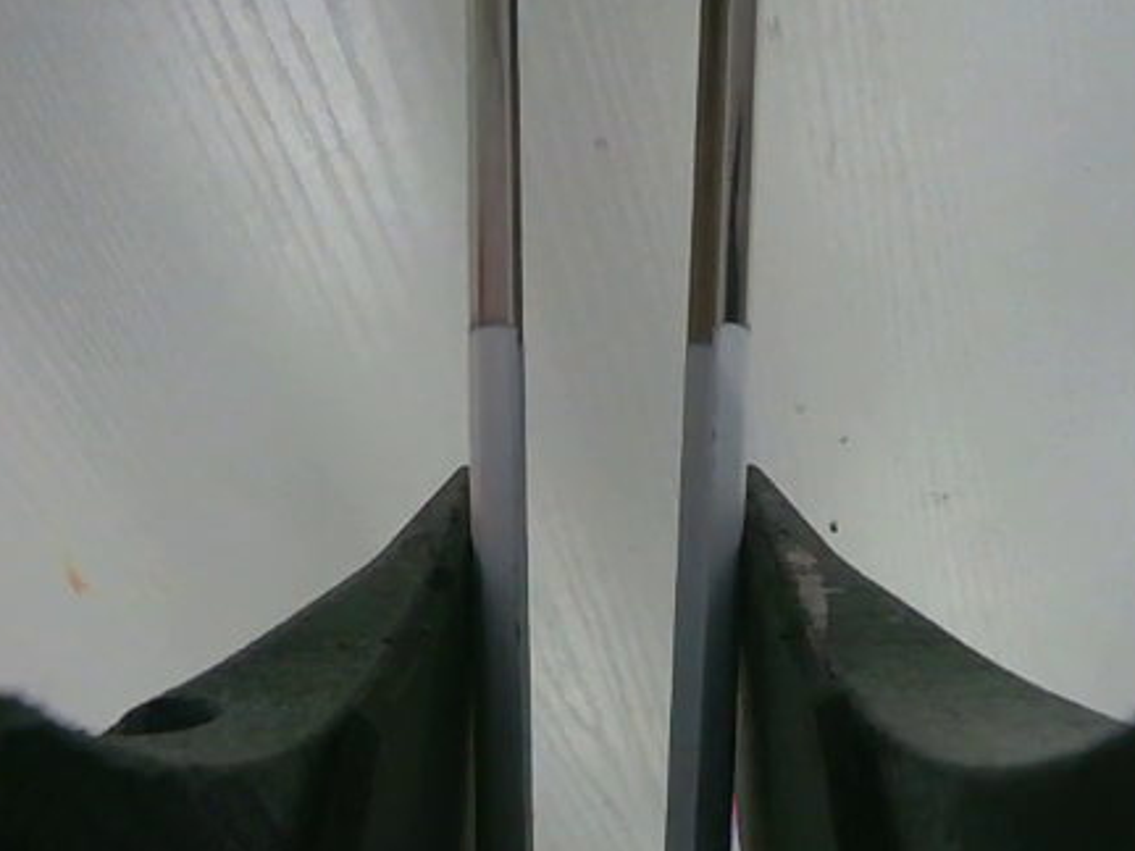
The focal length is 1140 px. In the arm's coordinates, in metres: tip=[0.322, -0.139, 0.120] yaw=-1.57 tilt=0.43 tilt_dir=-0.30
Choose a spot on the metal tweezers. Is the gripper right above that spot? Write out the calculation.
Metal tweezers: pixel (710, 489)
Going straight down, the gripper lands at: (542, 194)
Gap right in the picture ≈ 0.005 m
Gap up in the picture ≈ 0.020 m (measured parallel to the ground, though from here the point appears below the landing spot)
Picture right, in the arm's axes = (cos(yaw), sin(yaw)) = (cos(-1.57), sin(-1.57)) = (0.001, -1.000)
Picture up, in the arm's axes = (-sin(yaw), cos(yaw)) = (1.000, 0.001)
Move = gap right × picture right + gap up × picture up = 0.005 × (0.001, -1.000) + 0.020 × (1.000, 0.001) = (0.020, -0.005) m
New position = tip + move = (0.322, -0.139) + (0.020, -0.005) = (0.342, -0.144) m
Distance to move = √(0.020² + (-0.005)²) = 0.021 m
Lined up (within 0.02 m)? 0.021 ≥ 0.02, so no
